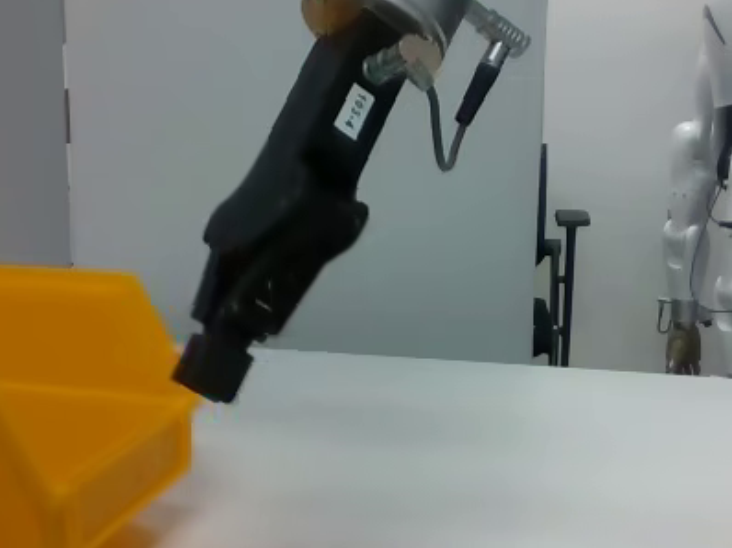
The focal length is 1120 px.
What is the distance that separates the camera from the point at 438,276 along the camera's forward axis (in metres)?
0.968

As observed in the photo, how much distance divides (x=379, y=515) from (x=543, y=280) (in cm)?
216.0

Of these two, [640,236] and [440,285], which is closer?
[440,285]

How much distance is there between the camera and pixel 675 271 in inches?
93.08

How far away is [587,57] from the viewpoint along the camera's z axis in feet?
8.774

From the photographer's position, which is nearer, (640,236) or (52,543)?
(52,543)

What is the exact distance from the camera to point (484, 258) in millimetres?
967

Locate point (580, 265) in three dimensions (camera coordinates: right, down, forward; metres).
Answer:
(0.515, -0.020, 2.727)

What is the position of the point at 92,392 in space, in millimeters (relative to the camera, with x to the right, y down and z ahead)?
(-136, 59, 554)

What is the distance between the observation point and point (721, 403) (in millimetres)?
759

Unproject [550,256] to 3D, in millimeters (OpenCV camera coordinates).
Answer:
(420, -40, 2574)

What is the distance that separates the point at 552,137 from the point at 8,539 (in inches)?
94.48

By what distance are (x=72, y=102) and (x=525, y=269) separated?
0.408m

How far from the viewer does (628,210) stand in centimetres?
266.8

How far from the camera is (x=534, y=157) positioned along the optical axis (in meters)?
0.957

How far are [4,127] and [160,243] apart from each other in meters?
0.176

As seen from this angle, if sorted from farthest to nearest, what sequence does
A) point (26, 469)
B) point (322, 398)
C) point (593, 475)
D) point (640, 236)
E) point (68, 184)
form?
1. point (640, 236)
2. point (68, 184)
3. point (322, 398)
4. point (593, 475)
5. point (26, 469)

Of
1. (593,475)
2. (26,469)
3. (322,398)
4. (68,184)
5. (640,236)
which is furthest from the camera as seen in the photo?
(640,236)

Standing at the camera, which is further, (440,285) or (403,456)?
(440,285)

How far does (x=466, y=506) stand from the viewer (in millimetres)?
578

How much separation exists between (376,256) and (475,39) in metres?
0.199

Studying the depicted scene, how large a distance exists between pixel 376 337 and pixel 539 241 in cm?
165.0

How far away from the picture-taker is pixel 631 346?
269.5 centimetres
